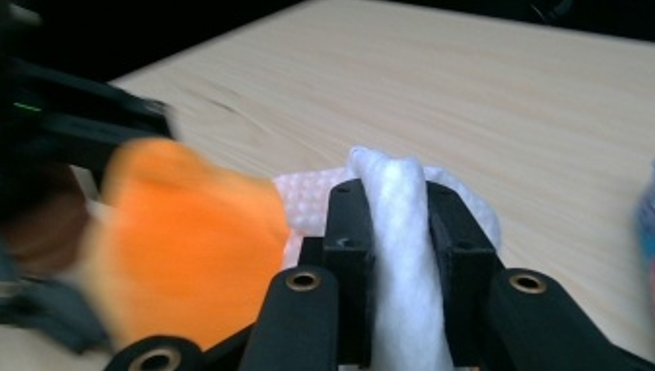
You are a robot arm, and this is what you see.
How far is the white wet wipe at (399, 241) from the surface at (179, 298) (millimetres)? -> The distance is about 70 mm.
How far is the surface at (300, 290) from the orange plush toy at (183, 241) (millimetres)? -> The distance is about 69 mm.
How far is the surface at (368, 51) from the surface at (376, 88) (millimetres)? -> The distance is about 97 mm.
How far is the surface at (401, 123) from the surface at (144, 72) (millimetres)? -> The distance is about 360 mm.
